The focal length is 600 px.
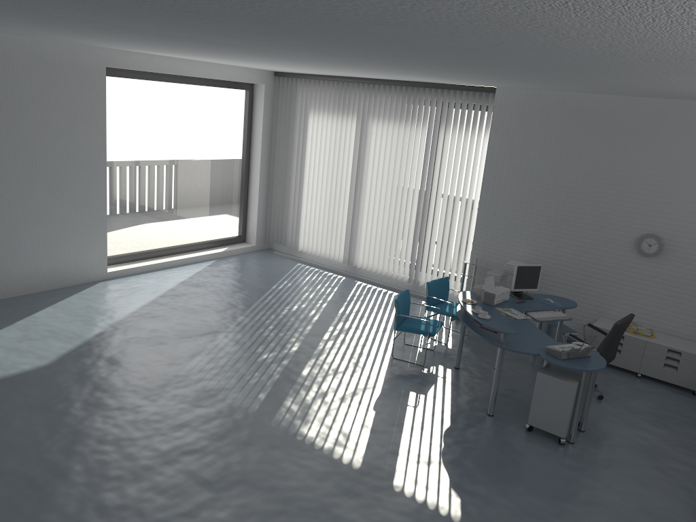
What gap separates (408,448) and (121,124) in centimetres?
634

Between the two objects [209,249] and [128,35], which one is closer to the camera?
[128,35]

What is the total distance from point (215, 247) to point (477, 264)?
4808mm

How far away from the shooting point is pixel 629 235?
7.40 m

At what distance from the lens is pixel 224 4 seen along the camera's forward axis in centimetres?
274

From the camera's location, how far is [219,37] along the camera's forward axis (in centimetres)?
452

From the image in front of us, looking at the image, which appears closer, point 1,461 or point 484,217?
point 1,461

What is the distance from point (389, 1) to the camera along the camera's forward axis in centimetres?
222

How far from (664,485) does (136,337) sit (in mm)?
5474

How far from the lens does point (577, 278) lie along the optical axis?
7.85 m

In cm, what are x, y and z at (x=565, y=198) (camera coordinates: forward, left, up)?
(780, -282, 80)

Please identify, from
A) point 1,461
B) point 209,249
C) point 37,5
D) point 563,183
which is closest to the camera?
point 37,5

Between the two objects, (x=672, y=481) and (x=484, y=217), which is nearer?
(x=672, y=481)

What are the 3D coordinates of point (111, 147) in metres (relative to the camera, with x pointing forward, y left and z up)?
(8.72, 3.42, 1.64)

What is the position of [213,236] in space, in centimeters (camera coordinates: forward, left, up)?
(1067, 239, 44)

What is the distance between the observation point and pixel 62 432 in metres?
4.93

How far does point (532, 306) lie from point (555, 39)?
4.54m

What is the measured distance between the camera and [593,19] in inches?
85.9

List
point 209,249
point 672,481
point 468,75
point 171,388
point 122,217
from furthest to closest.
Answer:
1. point 209,249
2. point 122,217
3. point 468,75
4. point 171,388
5. point 672,481

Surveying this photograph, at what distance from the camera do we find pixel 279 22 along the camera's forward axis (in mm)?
3235

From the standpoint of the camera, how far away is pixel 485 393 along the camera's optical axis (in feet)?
20.8

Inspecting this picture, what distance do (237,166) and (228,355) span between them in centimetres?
495

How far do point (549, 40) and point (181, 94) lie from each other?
7661 mm
